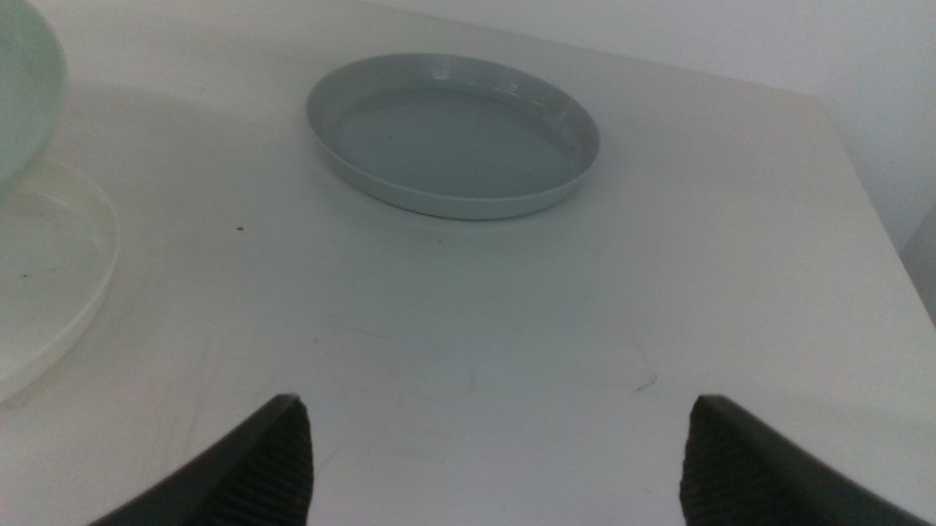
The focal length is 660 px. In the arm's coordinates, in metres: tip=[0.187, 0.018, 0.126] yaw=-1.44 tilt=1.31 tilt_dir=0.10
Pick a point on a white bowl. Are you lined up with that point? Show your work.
White bowl: at (44, 271)
Spot straight below the gripper: below the image
Error right in the image ≈ -0.185 m
Error up in the image ≈ 0.159 m
Image right, in the arm's axes = (cos(yaw), sin(yaw)) = (cos(-1.44), sin(-1.44)) = (0.130, -0.991)
Image up, in the arm's axes = (-sin(yaw), cos(yaw)) = (0.991, 0.130)
Move = error right × image right + error up × image up = -0.185 × (0.130, -0.991) + 0.159 × (0.991, 0.130) = (0.134, 0.204) m
Target = tip + move = (0.187, 0.018) + (0.134, 0.204) = (0.321, 0.222) m
Distance to move = √(0.134² + 0.204²) = 0.244 m
Lined up (within 0.02 m)? 0.244 ≥ 0.02, so no
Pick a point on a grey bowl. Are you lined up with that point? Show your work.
Grey bowl: at (454, 132)
Spot straight below the gripper: below the image
Error right in the image ≈ -0.006 m
Error up in the image ≈ 0.332 m
Image right, in the arm's axes = (cos(yaw), sin(yaw)) = (cos(-1.44), sin(-1.44)) = (0.130, -0.991)
Image up, in the arm's axes = (-sin(yaw), cos(yaw)) = (0.991, 0.130)
Move = error right × image right + error up × image up = -0.006 × (0.130, -0.991) + 0.332 × (0.991, 0.130) = (0.328, 0.049) m
Target = tip + move = (0.187, 0.018) + (0.328, 0.049) = (0.515, 0.067) m
Distance to move = √(0.328² + 0.049²) = 0.332 m
Lined up (within 0.02 m)? 0.332 ≥ 0.02, so no
